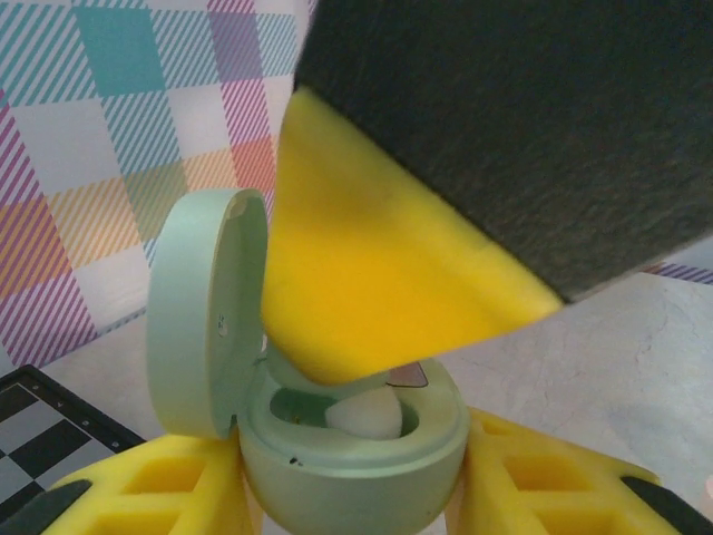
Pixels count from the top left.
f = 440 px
Q1. Say the depth of the green case @ x=350, y=451.
A1. 59 millimetres

Q2. What distance separates the lid @ x=206, y=312 from the camera?
A2. 53 millimetres

Q3. What's the depth to the surface at x=49, y=176?
A3. 457 millimetres

Q4. How far away from the viewer does the surface at x=230, y=365 sit?
A4. 72 millimetres

Q5. The surface at x=106, y=380 — depth?
A5. 438 millimetres

Q6. depth of the surface at x=440, y=501
A6. 65 millimetres

Q7. I want to know how far the surface at x=507, y=214 is from the camera.
A7. 39 millimetres

